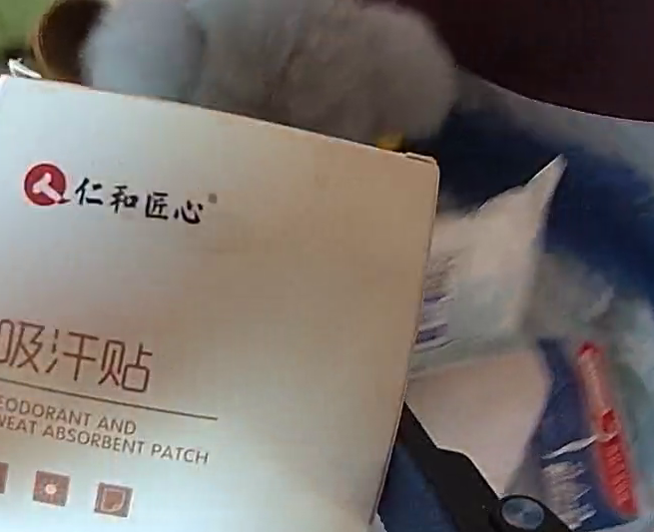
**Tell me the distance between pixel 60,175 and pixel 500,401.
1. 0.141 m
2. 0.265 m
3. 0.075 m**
1.

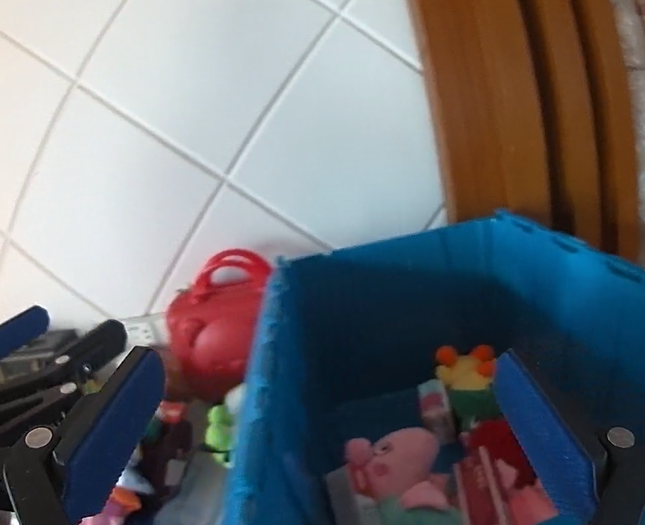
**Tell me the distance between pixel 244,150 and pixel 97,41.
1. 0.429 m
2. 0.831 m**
1.

